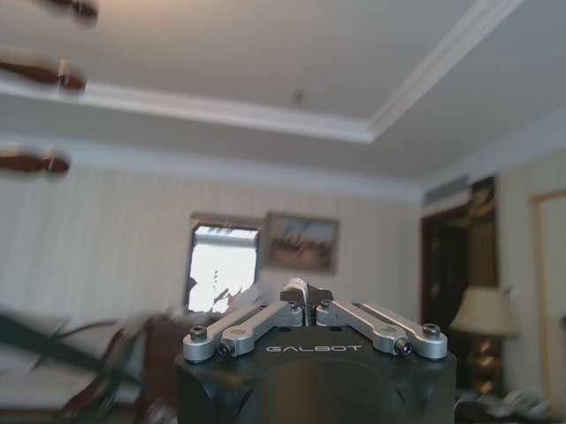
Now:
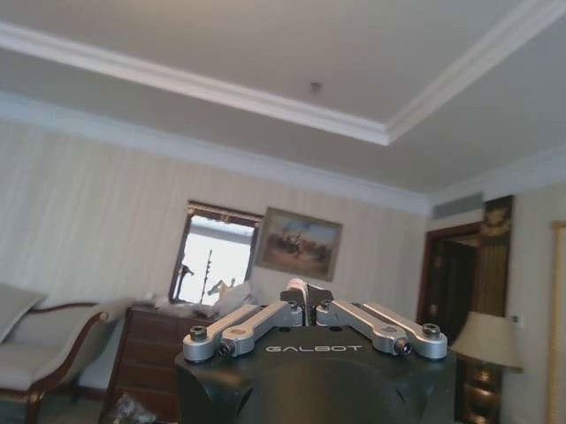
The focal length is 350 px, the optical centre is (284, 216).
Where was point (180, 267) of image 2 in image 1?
[189, 279]
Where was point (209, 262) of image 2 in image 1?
[216, 271]
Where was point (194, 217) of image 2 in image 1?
[198, 229]
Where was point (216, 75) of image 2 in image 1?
[205, 96]
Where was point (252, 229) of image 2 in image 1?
[254, 233]
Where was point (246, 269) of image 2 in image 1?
[254, 272]
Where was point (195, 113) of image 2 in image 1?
[189, 132]
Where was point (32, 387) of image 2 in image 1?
[66, 406]
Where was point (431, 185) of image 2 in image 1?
[419, 173]
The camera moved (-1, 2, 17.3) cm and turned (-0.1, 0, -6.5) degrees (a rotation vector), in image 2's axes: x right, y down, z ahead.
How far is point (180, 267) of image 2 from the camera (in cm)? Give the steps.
Same point in image 1: (189, 279)
Lens distortion: small
With the camera's turn undone = (189, 279) rotated by (0.1, 0, 6.5) degrees = (183, 267)
Parallax in x = 183 - 180 = 3 px, too small to triangulate
Depth by eye: about 324.5 cm
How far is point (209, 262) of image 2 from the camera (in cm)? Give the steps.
Same point in image 1: (216, 271)
Lens distortion: small
With the camera's turn undone = (216, 271) rotated by (0.1, 0, 6.5) degrees = (210, 262)
Parallax in x = 210 - 209 = 1 px, too small to triangulate
Depth by eye: about 330.9 cm
